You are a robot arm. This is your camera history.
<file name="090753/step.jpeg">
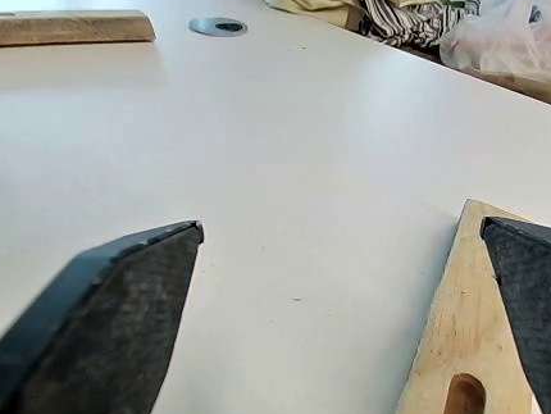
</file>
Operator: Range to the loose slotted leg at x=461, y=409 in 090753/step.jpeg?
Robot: 109 mm
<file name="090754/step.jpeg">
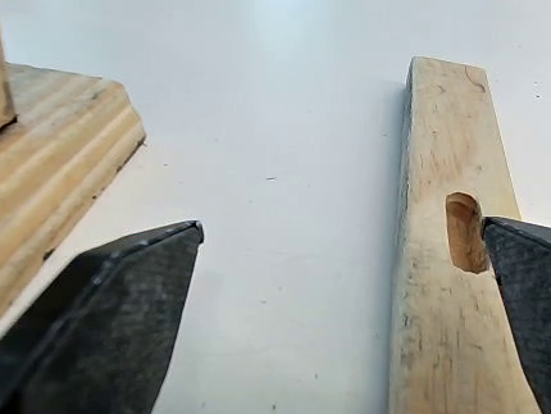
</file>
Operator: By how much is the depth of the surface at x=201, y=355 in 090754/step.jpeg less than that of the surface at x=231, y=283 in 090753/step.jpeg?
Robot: 58 mm
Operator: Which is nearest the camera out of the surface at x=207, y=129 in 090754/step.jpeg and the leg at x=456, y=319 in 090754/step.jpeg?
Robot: the leg at x=456, y=319 in 090754/step.jpeg
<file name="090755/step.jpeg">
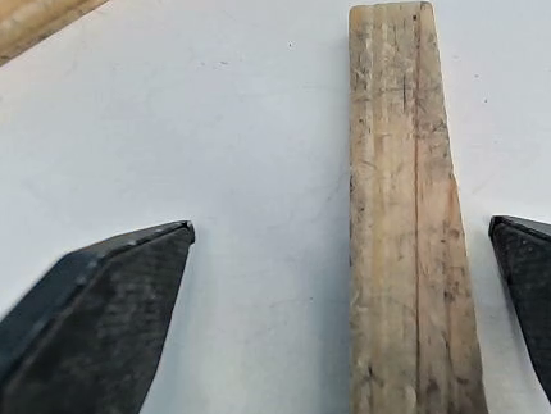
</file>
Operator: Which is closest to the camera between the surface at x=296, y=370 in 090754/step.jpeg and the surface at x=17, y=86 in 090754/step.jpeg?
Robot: the surface at x=296, y=370 in 090754/step.jpeg
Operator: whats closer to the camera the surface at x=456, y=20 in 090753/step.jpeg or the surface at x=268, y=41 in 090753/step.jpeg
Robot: the surface at x=268, y=41 in 090753/step.jpeg
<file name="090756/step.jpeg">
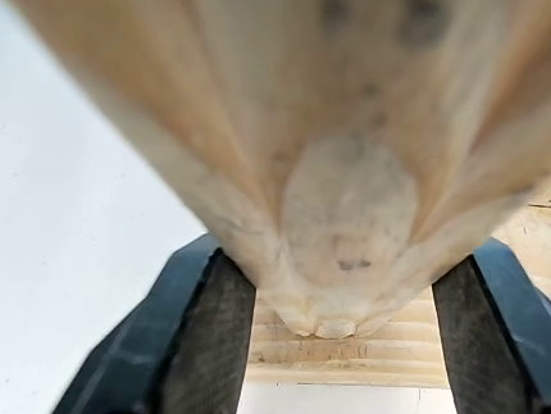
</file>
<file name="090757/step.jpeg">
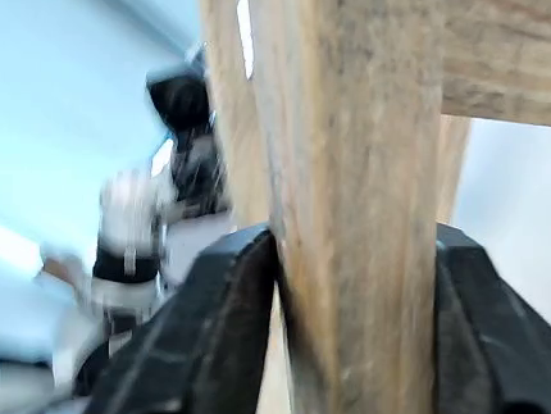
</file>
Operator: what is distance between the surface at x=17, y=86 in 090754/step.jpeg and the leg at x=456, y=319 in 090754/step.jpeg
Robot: 163 mm
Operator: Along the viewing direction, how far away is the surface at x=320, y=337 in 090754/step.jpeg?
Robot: 112 mm
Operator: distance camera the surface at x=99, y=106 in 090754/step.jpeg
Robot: 150 mm
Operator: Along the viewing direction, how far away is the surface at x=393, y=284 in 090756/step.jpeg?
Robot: 72 mm
